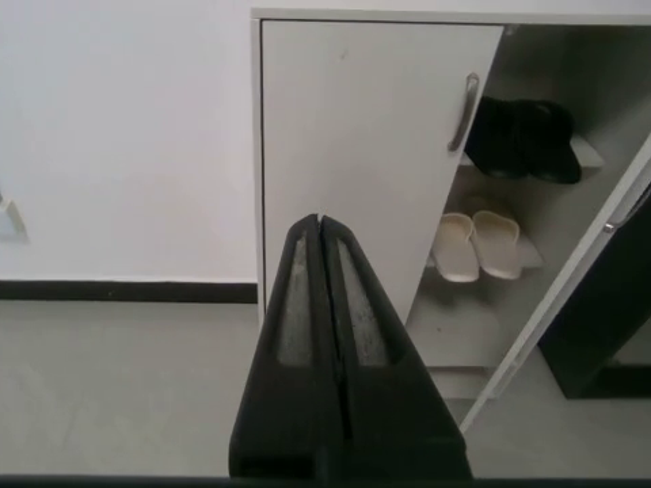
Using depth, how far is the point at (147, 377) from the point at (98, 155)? Approximately 47.3 centimeters.
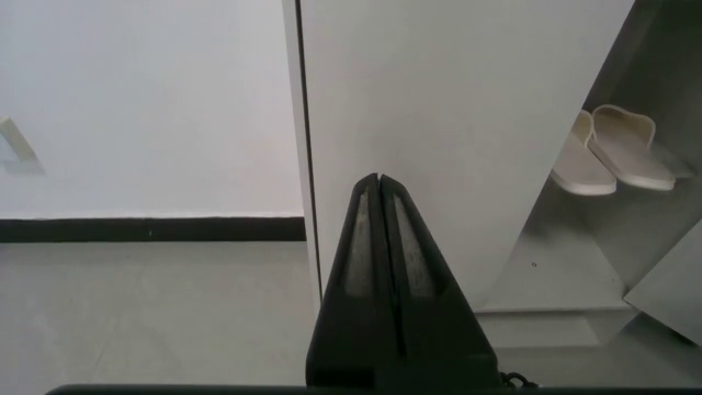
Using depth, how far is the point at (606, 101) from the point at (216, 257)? Approximately 78.1 centimeters.
